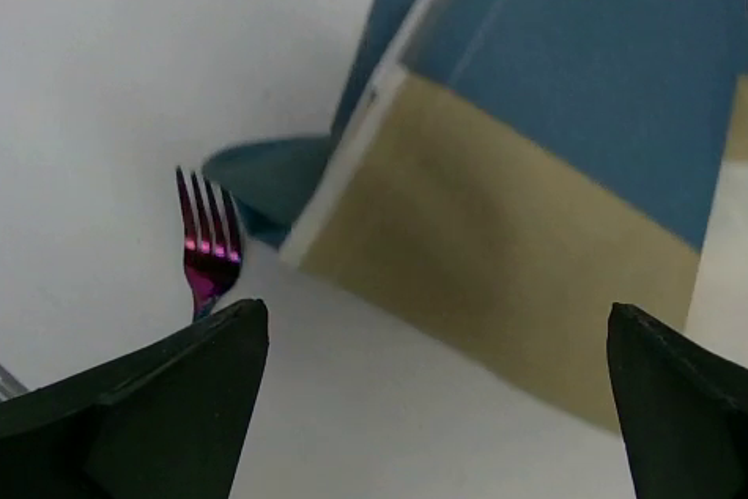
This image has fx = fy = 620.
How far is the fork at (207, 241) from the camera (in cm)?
28.9
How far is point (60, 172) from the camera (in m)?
0.274
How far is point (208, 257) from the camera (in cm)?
27.6
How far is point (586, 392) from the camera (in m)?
0.258
